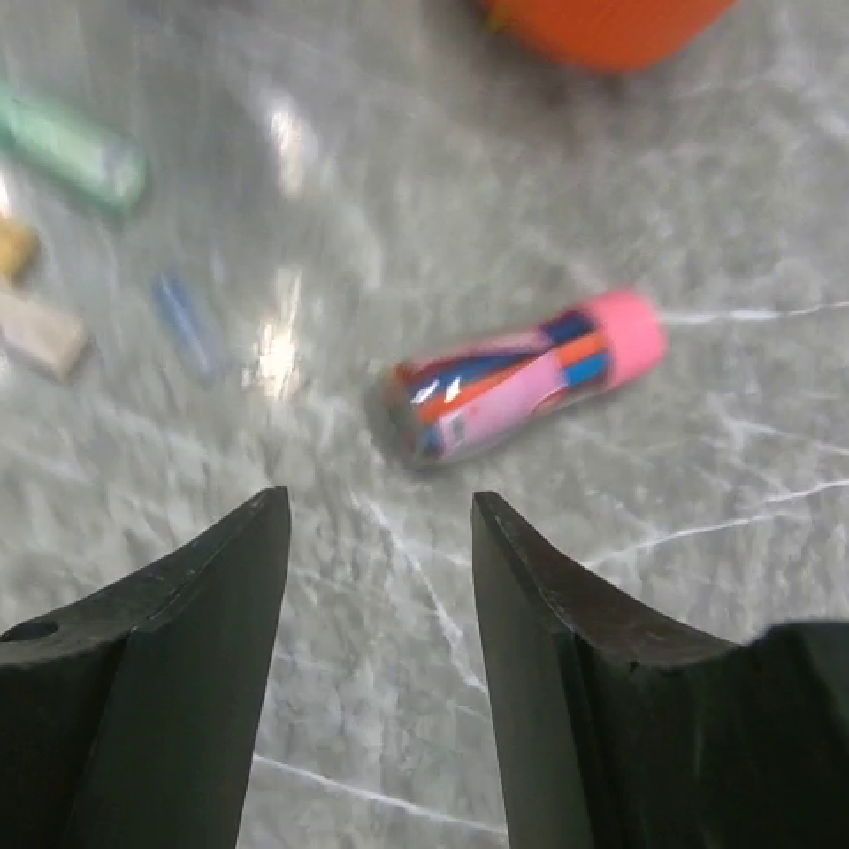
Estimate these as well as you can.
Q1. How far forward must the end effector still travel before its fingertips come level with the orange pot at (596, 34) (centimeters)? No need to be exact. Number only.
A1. 24

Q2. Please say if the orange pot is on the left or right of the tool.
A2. right

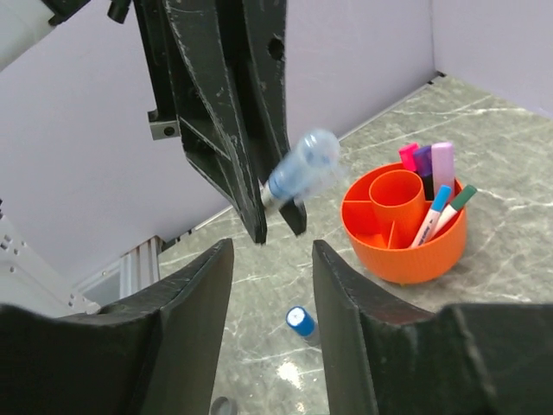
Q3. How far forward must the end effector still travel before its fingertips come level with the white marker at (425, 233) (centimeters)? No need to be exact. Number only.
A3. 15

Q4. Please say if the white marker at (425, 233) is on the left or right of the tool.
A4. right

